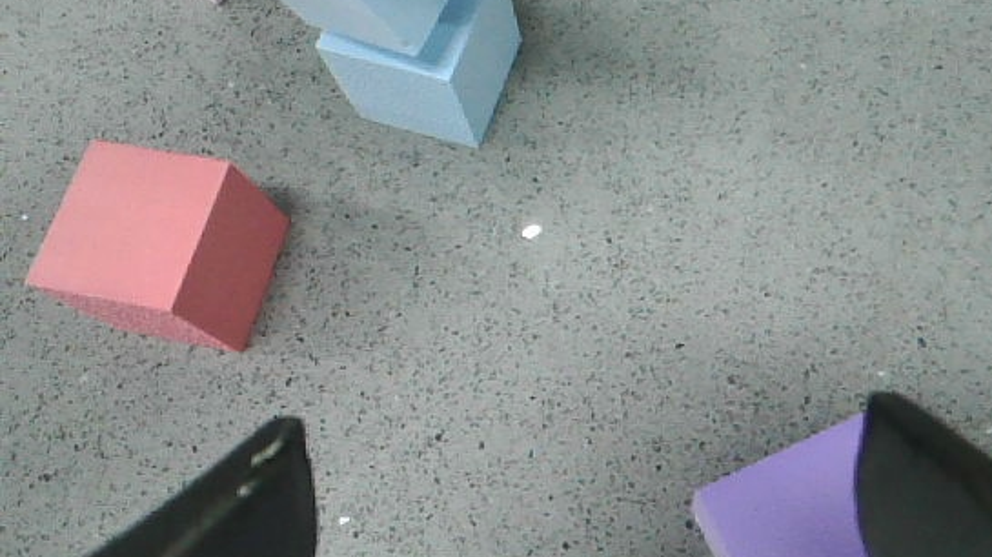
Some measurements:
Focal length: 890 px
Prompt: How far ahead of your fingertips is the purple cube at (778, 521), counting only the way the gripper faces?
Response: 0.132m.

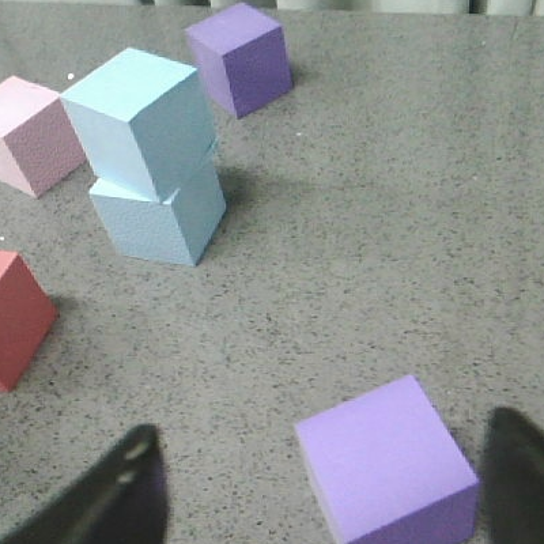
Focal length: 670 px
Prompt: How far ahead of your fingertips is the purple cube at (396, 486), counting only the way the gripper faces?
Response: 0.134m.

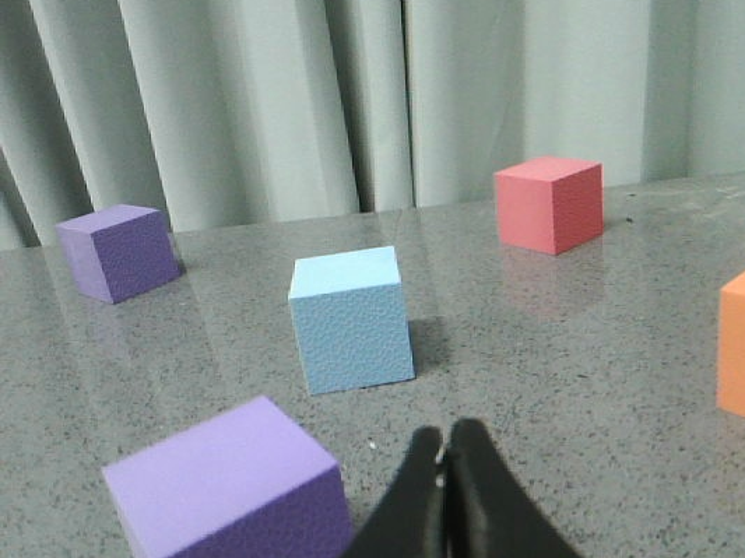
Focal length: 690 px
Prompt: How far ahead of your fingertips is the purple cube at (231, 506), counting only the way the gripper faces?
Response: 0.076m.

